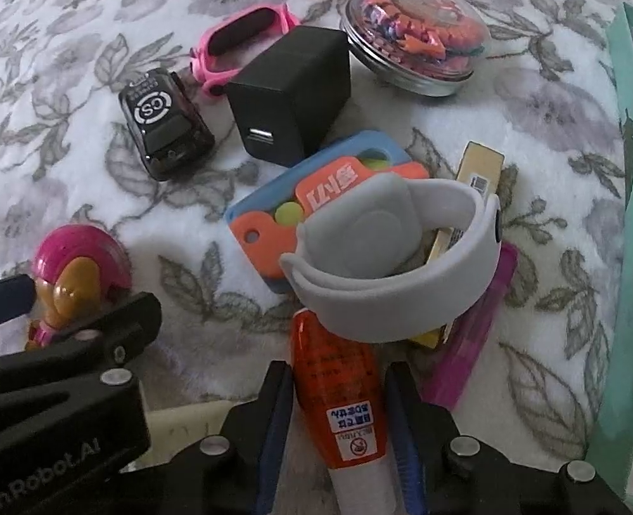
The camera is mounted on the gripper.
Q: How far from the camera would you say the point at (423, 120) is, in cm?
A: Roughly 16.7cm.
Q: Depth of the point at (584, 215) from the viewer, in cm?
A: Roughly 14.5cm.
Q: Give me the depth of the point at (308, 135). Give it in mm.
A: Roughly 147mm.
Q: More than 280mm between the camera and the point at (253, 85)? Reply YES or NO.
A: NO.
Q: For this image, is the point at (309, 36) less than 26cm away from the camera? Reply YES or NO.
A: YES.
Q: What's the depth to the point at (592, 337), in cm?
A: Roughly 12.7cm.
